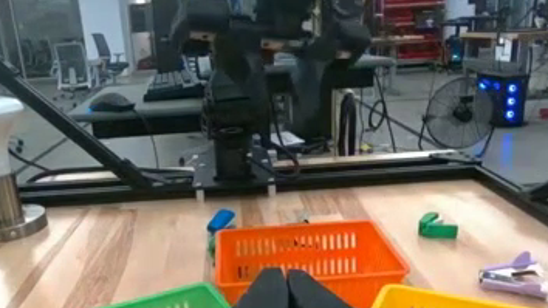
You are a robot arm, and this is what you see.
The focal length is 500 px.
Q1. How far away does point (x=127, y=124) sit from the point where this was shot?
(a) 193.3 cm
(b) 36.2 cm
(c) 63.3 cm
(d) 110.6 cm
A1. d

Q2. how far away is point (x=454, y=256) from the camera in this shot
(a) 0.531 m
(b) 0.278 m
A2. a

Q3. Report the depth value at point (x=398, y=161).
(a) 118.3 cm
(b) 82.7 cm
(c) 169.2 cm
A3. b

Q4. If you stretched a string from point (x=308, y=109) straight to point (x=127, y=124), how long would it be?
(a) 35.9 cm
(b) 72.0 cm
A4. b

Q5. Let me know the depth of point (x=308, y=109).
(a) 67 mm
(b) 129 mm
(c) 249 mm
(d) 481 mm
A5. d

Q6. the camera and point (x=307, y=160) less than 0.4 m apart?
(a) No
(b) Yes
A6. a

